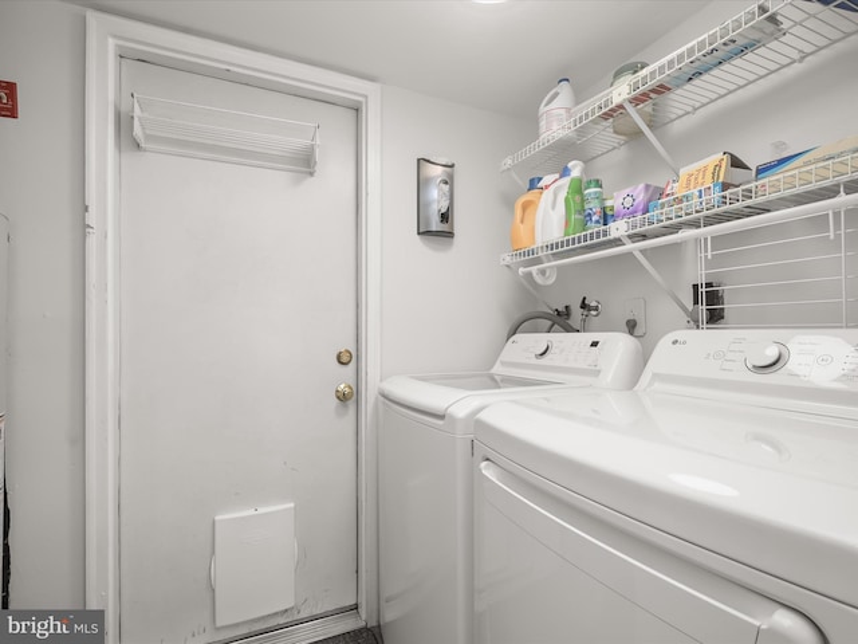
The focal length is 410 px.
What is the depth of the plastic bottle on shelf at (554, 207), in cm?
169.5
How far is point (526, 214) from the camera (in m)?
1.85
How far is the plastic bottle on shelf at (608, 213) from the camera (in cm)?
150.9
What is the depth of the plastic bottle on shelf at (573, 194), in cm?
160.5
